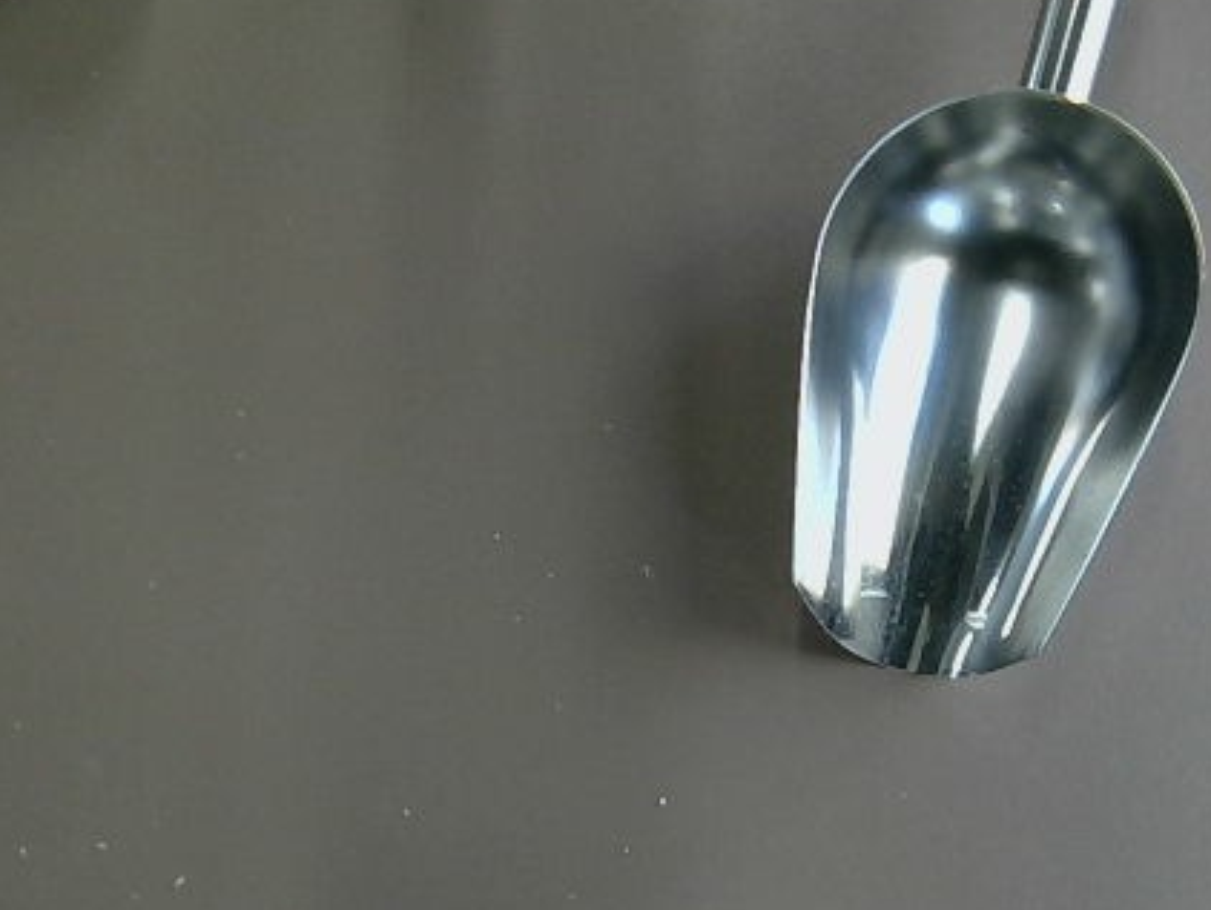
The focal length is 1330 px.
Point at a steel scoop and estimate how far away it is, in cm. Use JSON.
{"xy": [1008, 271], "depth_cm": 34.9}
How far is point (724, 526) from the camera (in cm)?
36.5
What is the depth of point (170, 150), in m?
0.387
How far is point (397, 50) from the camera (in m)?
0.388
